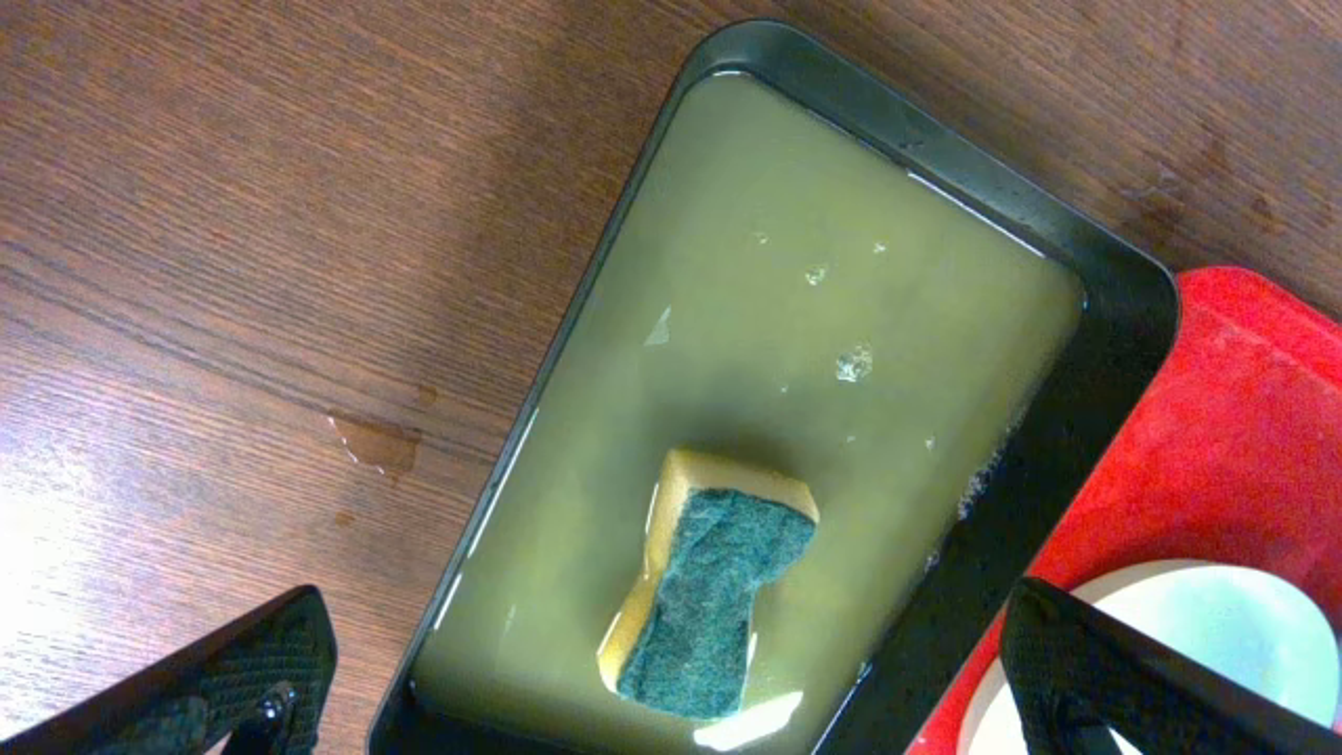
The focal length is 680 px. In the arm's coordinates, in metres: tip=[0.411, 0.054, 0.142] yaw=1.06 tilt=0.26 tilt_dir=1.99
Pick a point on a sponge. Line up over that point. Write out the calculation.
Sponge: pixel (734, 516)
Where the gripper would land: (604, 369)
Gap right in the picture: about 0.042 m
Gap up in the picture: about -0.046 m
Picture right, in the arm's axes = (cos(yaw), sin(yaw)) = (cos(1.06), sin(1.06)) = (0.489, 0.872)
Picture up, in the arm's axes = (-sin(yaw), cos(yaw)) = (-0.872, 0.489)
Move = gap right * picture right + gap up * picture up = 0.042 * (0.489, 0.872) + (-0.046) * (-0.872, 0.489) = (0.061, 0.014) m
Target = tip + move = (0.411, 0.054) + (0.061, 0.014) = (0.472, 0.068) m
Distance to move = sqrt(0.061^2 + 0.014^2) = 0.063 m
Lined up before the move (within 0.02 m)? 0.063 >= 0.02, so no
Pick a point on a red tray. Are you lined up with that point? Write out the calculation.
Red tray: pixel (1213, 489)
Where the gripper would land: (604, 369)
Gap right in the picture: about 0.268 m
Gap up in the picture: about -0.063 m
Picture right, in the arm's axes = (cos(yaw), sin(yaw)) = (cos(1.06), sin(1.06)) = (0.489, 0.872)
Picture up, in the arm's axes = (-sin(yaw), cos(yaw)) = (-0.872, 0.489)
Move = gap right * picture right + gap up * picture up = 0.268 * (0.489, 0.872) + (-0.063) * (-0.872, 0.489) = (0.186, 0.203) m
Target = tip + move = (0.411, 0.054) + (0.186, 0.203) = (0.597, 0.257) m
Distance to move = sqrt(0.186^2 + 0.203^2) = 0.275 m
Lined up (within 0.02 m)? 0.275 >= 0.02, so no
